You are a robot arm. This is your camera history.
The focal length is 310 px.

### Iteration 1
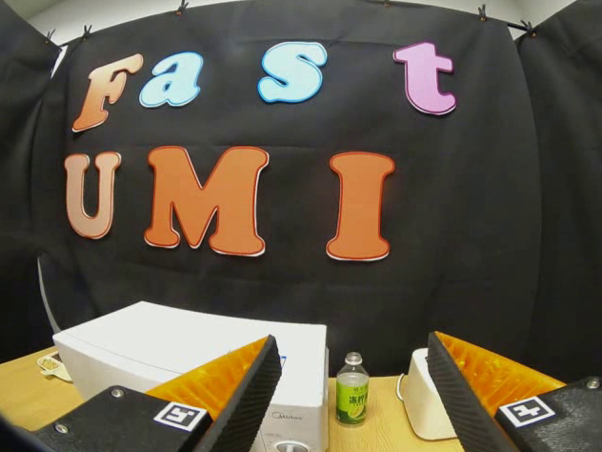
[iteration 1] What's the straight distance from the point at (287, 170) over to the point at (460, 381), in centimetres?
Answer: Just about 70.4 centimetres.
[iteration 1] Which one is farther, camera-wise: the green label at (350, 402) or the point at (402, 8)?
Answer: The point at (402, 8) is deeper.

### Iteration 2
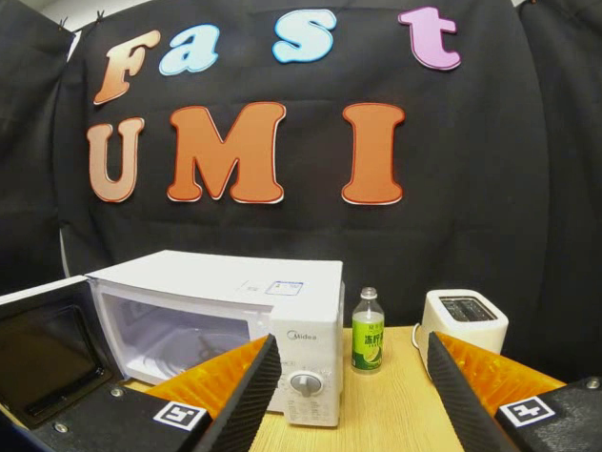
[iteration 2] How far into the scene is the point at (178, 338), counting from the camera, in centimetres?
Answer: It's roughly 58.0 centimetres from the lens.
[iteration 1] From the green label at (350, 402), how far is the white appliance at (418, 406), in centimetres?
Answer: Roughly 12.2 centimetres.

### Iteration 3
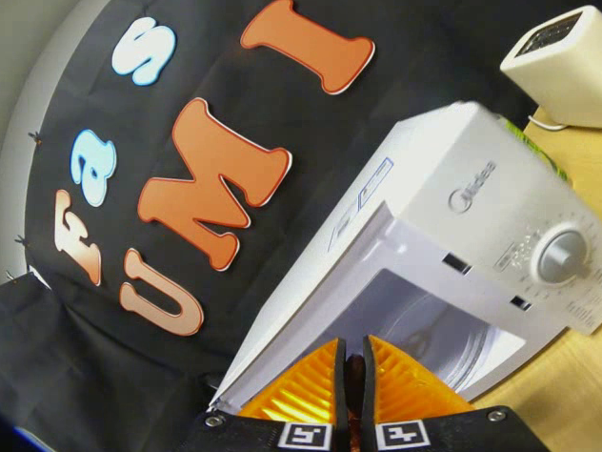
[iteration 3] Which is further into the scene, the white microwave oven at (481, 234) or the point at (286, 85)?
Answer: Looks like the point at (286, 85).
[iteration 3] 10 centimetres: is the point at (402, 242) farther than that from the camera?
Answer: yes

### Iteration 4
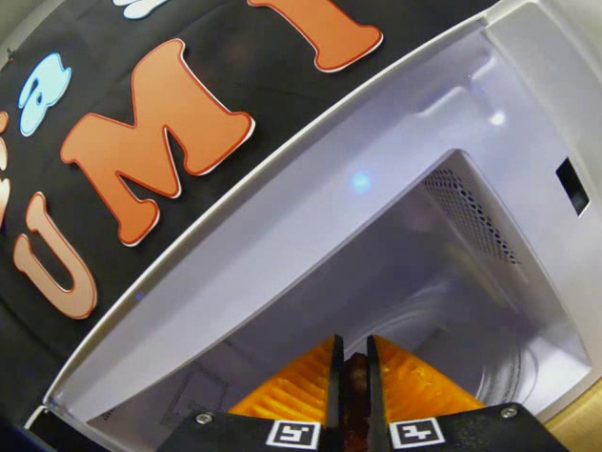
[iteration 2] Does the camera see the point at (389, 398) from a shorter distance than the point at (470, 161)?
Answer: yes
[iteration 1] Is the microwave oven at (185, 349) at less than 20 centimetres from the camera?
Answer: no
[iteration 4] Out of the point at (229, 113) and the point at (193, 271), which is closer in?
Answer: The closer one is the point at (193, 271).
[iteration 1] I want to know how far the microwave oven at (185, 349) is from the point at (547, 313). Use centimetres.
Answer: About 91.4 centimetres, straight-line.
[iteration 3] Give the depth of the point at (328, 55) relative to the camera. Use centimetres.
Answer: Looks like 53.4 centimetres.
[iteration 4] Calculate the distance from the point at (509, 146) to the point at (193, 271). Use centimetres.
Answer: Around 9.0 centimetres.
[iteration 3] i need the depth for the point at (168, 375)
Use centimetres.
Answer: Roughly 86.6 centimetres from the viewpoint.
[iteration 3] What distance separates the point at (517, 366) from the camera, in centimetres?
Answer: The camera is 21.9 centimetres from the point at (517, 366).
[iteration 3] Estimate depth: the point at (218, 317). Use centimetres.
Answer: The point at (218, 317) sits about 78.6 centimetres away.
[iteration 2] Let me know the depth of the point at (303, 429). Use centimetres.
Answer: 36.6 centimetres, roughly.
